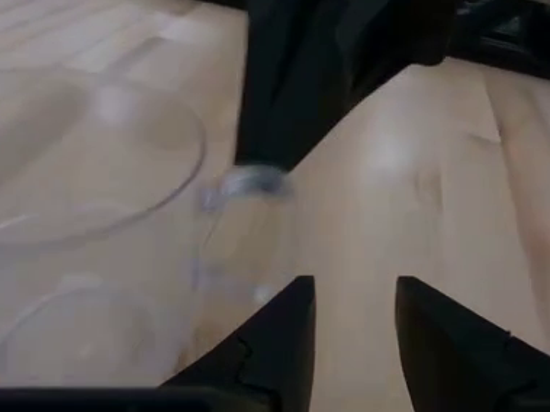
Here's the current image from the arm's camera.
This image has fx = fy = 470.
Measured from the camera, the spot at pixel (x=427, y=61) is 15.5 cm away.
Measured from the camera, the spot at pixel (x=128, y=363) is 15.5 cm away.
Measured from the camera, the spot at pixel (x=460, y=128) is 33.2 cm away.
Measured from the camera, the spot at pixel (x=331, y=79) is 11.9 cm away.
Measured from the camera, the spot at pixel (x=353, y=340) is 17.1 cm away.
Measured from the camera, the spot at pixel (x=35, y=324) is 16.3 cm away.
